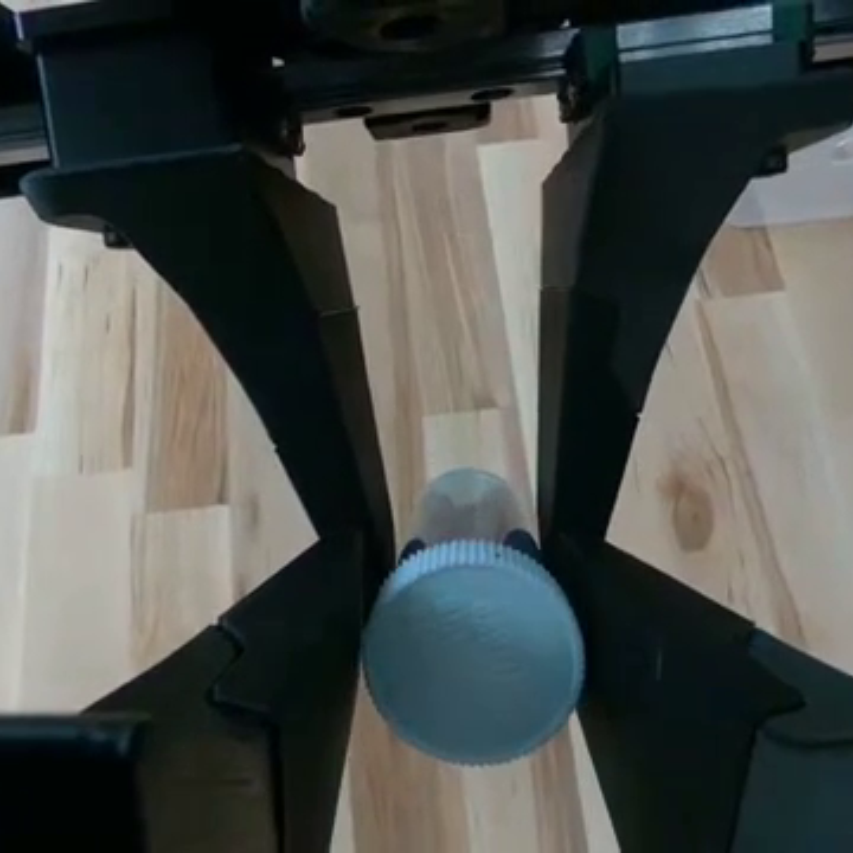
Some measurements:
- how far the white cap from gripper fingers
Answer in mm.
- 22 millimetres.
